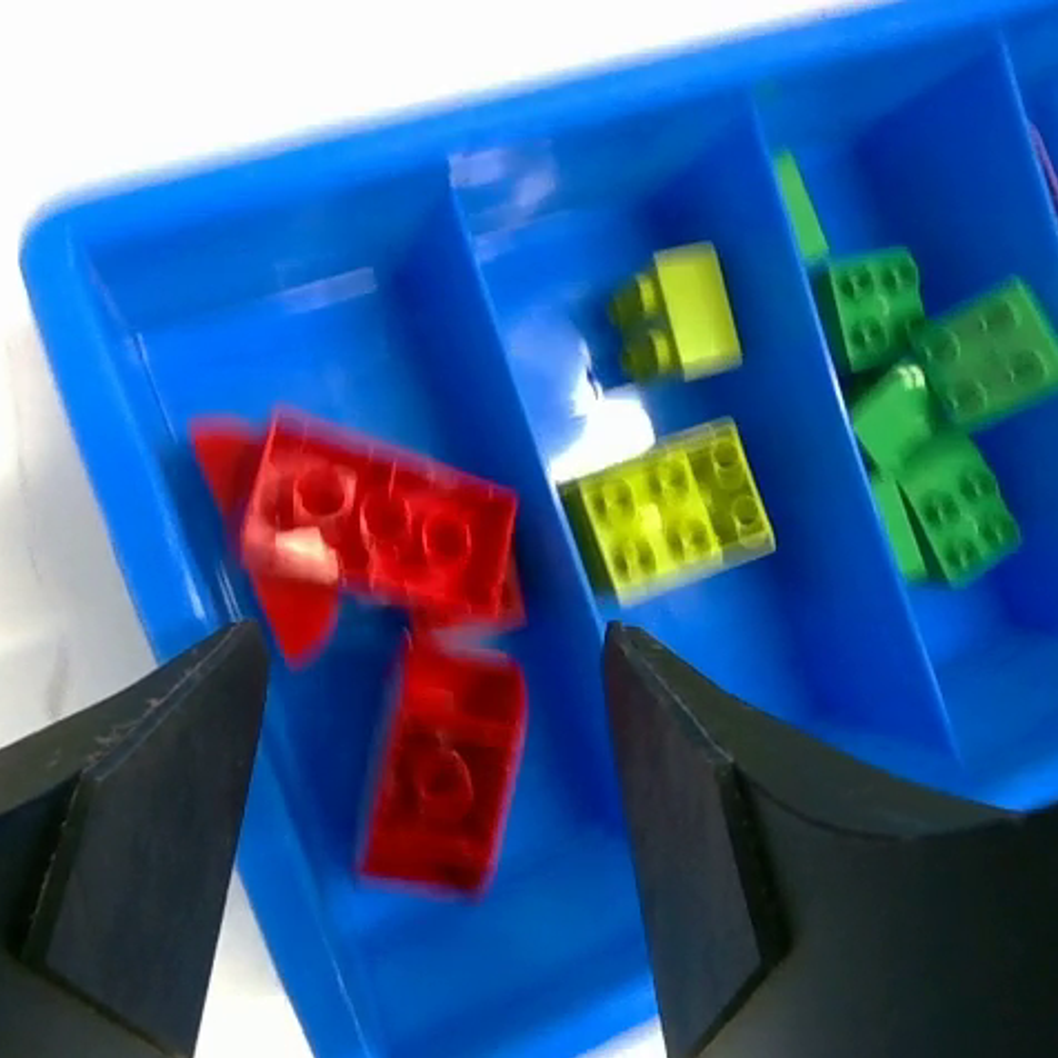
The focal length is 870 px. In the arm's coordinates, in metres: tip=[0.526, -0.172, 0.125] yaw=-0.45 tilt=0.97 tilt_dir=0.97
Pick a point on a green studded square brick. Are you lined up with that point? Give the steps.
Green studded square brick: at (967, 532)
Spot straight below the gripper: (369, 629)
Offset right in the picture ≈ 0.186 m
Offset up in the picture ≈ 0.028 m
Picture right, in the arm's axes = (cos(yaw), sin(yaw)) = (cos(-0.45), sin(-0.45)) = (0.900, -0.435)
Picture up, in the arm's axes = (-sin(yaw), cos(yaw)) = (0.435, 0.900)
Move = offset right · picture right + offset up · picture up = 0.186 · (0.900, -0.435) + 0.028 · (0.435, 0.900) = (0.180, -0.056) m
New position = tip + move = (0.526, -0.172) + (0.180, -0.056) = (0.706, -0.228) m
Distance to move = √(0.180² + (-0.056)²) = 0.189 m
Lined up (within 0.02 m)? 0.189 ≥ 0.02, so no
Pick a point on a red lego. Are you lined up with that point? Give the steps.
Red lego: at (450, 756)
Spot straight below the gripper: (369, 629)
Offset right in the picture ≈ 0.016 m
Offset up in the picture ≈ -0.030 m
Picture right, in the arm's axes = (cos(yaw), sin(yaw)) = (cos(-0.45), sin(-0.45)) = (0.900, -0.435)
Picture up, in the arm's axes = (-sin(yaw), cos(yaw)) = (0.435, 0.900)
Move = offset right · picture right + offset up · picture up = 0.016 · (0.900, -0.435) + (-0.030) · (0.435, 0.900) = (0.001, -0.034) m
New position = tip + move = (0.526, -0.172) + (0.001, -0.034) = (0.527, -0.206) m
Distance to move = √(0.001² + (-0.034)²) = 0.034 m
Lined up (within 0.02 m)? 0.034 ≥ 0.02, so no
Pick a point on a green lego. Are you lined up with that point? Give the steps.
Green lego: at (992, 356)
Spot straight below the gripper: (369, 629)
Offset right in the picture ≈ 0.170 m
Offset up in the picture ≈ 0.076 m
Picture right, in the arm's axes = (cos(yaw), sin(yaw)) = (cos(-0.45), sin(-0.45)) = (0.900, -0.435)
Picture up, in the arm's axes = (-sin(yaw), cos(yaw)) = (0.435, 0.900)
Move = offset right · picture right + offset up · picture up = 0.170 · (0.900, -0.435) + 0.076 · (0.435, 0.900) = (0.186, -0.006) m
New position = tip + move = (0.526, -0.172) + (0.186, -0.006) = (0.712, -0.178) m
Distance to move = √(0.186² + (-0.006)²) = 0.186 m
Lined up (within 0.02 m)? 0.186 ≥ 0.02, so no
